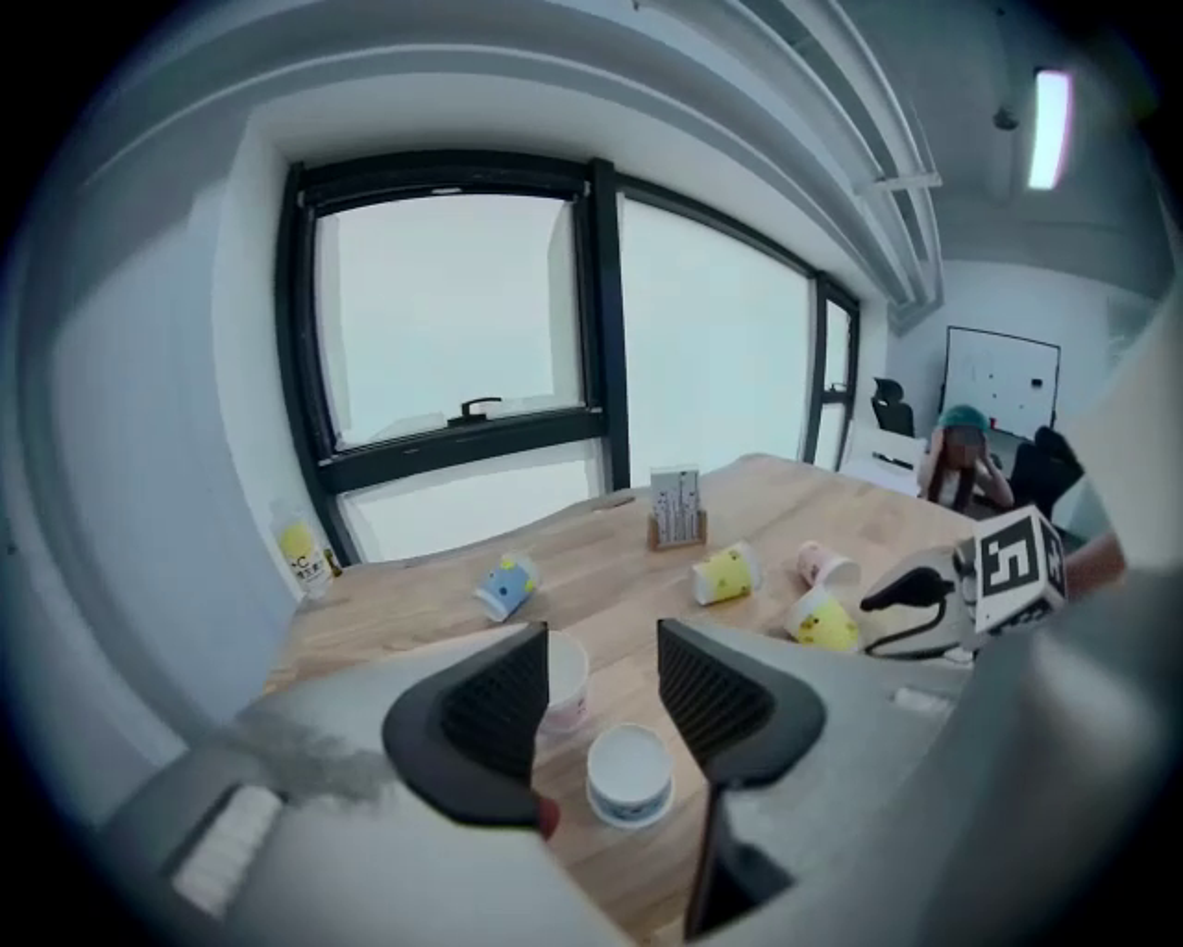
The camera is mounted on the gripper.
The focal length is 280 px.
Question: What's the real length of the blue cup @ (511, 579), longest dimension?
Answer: 8.7 centimetres

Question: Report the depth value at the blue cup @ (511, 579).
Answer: 34.7 centimetres

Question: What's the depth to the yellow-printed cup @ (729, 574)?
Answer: 33.0 centimetres

